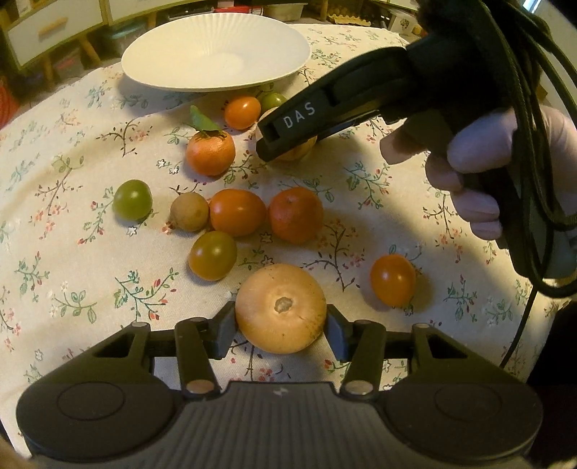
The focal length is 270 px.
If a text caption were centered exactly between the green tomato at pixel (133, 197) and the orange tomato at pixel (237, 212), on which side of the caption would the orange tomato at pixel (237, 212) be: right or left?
Right.

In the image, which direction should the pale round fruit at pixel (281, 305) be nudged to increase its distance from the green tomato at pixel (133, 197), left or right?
Right.

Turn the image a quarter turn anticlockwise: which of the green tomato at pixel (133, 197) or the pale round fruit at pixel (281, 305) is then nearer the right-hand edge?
The pale round fruit.

